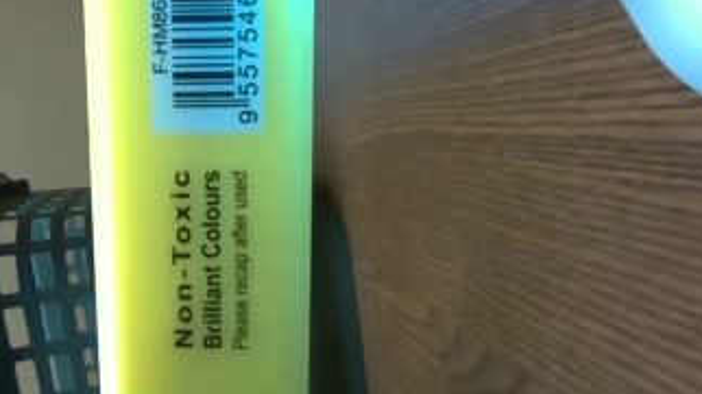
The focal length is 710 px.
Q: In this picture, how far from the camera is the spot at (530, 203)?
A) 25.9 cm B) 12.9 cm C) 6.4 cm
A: A)
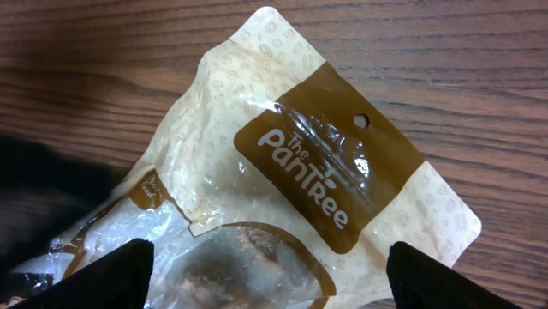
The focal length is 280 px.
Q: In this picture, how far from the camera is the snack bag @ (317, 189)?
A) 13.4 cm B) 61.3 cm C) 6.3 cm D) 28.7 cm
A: A)
